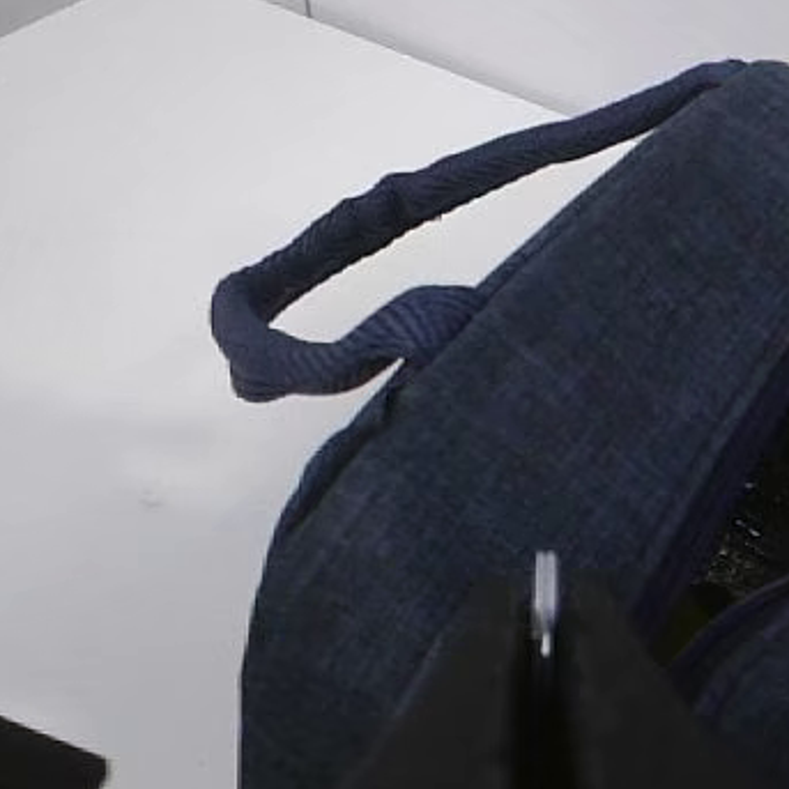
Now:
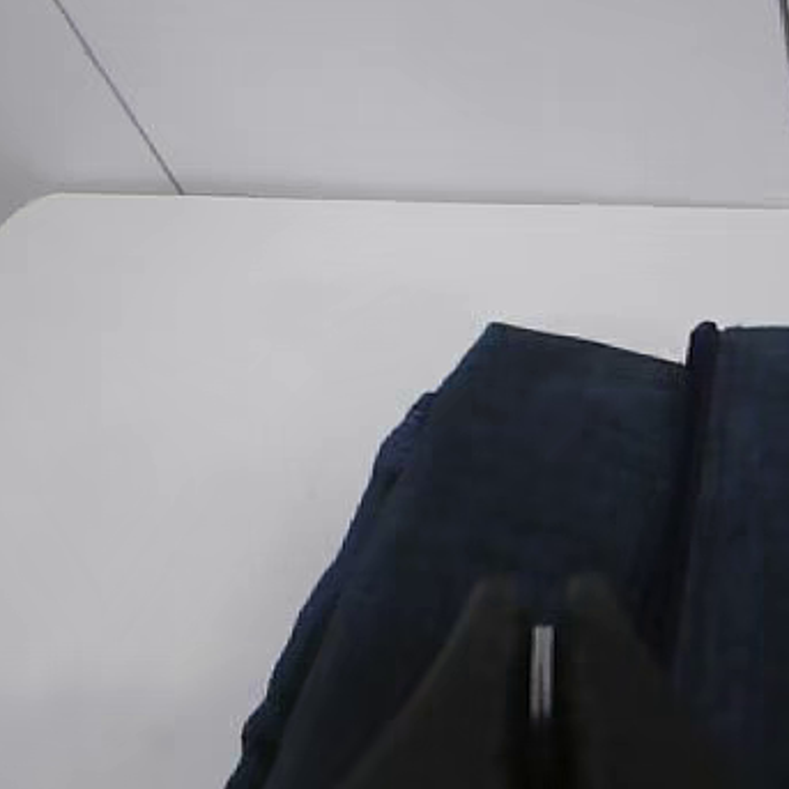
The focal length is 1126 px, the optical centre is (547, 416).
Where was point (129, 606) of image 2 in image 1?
[154, 365]
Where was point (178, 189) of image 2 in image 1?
[307, 11]
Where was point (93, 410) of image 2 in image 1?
[166, 178]
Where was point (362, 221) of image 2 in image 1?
[483, 103]
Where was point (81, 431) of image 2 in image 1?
[150, 193]
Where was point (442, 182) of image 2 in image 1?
[575, 96]
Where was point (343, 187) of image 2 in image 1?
[475, 66]
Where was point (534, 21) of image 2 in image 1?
out of view
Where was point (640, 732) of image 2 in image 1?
on the gripper
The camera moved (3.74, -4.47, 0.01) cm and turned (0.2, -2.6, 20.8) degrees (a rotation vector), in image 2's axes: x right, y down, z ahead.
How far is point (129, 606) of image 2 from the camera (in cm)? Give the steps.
In image 1: (154, 365)
Lens distortion: small
Without the rotation = (154, 365) rotated by (-0.2, 2.6, -20.8) degrees = (217, 501)
Shift in y = 501 − 606 = -105 px
Pixels from centre = 501 − 416 = 85 px
Depth = (focal length × move down − pixels from centre × move ahead) / shift = (1126 × (-4.47) − 85 × 0.01) / (-105) = (-5033.22 − 0.85) / (-105) = -5034.07 / (-105) = 47.9 cm
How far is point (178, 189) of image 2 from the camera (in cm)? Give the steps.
In image 1: (307, 11)
Lens distortion: small
Without the rotation = (307, 11) rotated by (-0.2, 2.6, -20.8) degrees = (234, 121)
Shift in y = 121 − 189 = -68 px
Pixels from centre = 121 − 416 = -295 px
Depth = (focal length × move down − pixels from centre × move ahead) / shift = (1126 × (-4.47) − (-295) × 0.01) / (-68) = (-5033.22 − (-2.95)) / (-68) = -5030.27 / (-68) = 74.0 cm
